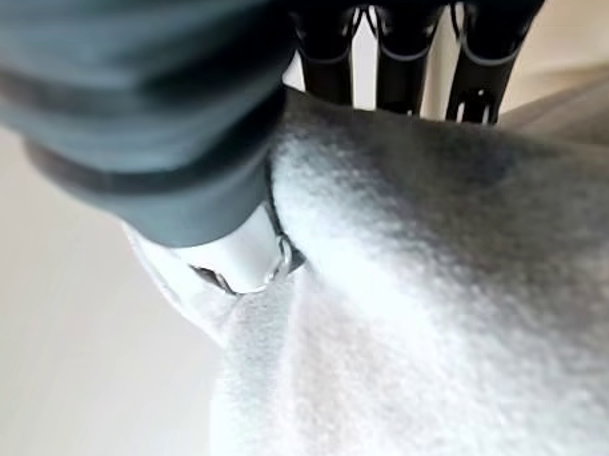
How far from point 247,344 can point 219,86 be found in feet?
0.281

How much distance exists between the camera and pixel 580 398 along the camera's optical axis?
0.249ft

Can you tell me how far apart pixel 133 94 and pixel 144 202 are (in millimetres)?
25

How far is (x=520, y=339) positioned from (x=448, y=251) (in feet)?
0.073

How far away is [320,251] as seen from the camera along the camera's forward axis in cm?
10.7

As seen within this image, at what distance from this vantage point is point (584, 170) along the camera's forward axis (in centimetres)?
8.7

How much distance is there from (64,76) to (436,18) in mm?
77

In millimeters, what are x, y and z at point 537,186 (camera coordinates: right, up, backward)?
(51, 9, -90)

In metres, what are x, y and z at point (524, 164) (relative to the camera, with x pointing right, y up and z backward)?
(0.049, 0.014, -0.093)

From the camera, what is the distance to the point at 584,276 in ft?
0.264

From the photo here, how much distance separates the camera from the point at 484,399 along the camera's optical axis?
87mm

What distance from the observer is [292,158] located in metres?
0.093

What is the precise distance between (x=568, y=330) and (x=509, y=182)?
33mm

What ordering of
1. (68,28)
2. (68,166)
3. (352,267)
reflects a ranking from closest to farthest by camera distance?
1. (68,28)
2. (68,166)
3. (352,267)

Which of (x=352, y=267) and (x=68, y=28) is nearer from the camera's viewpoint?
(x=68, y=28)

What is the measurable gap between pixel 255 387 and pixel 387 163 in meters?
0.081

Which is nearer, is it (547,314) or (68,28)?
(68,28)

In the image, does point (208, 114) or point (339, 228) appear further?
point (339, 228)

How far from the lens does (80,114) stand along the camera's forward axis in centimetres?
6.9

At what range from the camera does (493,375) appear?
8.5 cm

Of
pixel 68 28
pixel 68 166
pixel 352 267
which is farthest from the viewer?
pixel 352 267

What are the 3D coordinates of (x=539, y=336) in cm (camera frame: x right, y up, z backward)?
(4.6, -2.1, -8.1)

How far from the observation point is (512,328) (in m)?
0.084
